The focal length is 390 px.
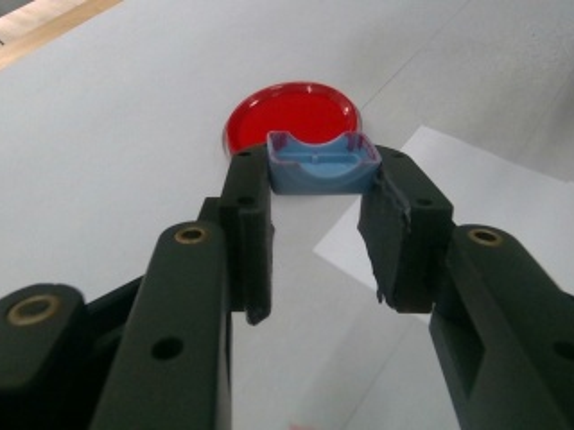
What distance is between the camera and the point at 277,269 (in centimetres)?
18.4

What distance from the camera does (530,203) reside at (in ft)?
0.612

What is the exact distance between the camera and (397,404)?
0.143m

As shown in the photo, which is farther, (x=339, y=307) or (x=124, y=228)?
(x=124, y=228)

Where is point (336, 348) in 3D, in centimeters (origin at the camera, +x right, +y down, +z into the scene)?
(2.0, 5.5, 15.9)

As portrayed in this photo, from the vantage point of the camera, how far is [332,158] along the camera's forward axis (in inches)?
3.34

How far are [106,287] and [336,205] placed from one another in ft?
0.397

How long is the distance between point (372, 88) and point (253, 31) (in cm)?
12.5

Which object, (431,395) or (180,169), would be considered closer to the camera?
(431,395)

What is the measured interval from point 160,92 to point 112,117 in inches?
1.52

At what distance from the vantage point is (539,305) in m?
0.053

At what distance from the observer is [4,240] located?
218 mm

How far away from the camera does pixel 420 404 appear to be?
14.2 centimetres

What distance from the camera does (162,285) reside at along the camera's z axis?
2.38 inches

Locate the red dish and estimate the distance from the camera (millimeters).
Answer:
[293,117], 229 millimeters

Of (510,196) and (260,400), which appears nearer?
(260,400)

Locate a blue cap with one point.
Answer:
(320,162)

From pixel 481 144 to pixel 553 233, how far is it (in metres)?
0.063

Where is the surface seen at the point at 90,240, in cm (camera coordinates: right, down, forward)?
(-10.6, 1.4, 21.0)
